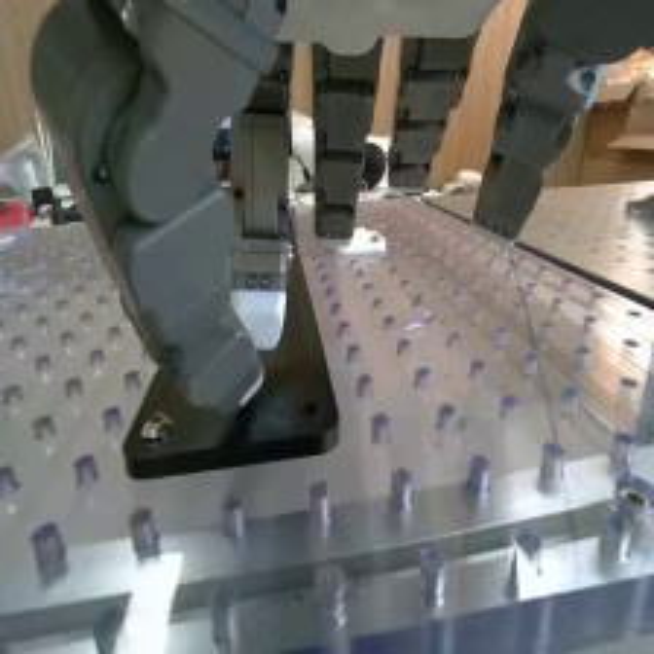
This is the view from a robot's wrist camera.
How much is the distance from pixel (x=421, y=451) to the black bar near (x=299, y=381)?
5.0 cm.
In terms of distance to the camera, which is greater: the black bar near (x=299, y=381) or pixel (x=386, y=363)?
Pixel (x=386, y=363).
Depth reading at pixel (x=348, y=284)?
26.9 cm.
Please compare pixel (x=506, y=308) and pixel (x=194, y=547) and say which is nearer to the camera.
Pixel (x=194, y=547).
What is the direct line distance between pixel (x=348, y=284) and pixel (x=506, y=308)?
9.8 cm.
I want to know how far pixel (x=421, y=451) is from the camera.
13.3 cm.
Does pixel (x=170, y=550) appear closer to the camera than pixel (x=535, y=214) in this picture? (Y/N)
Y.
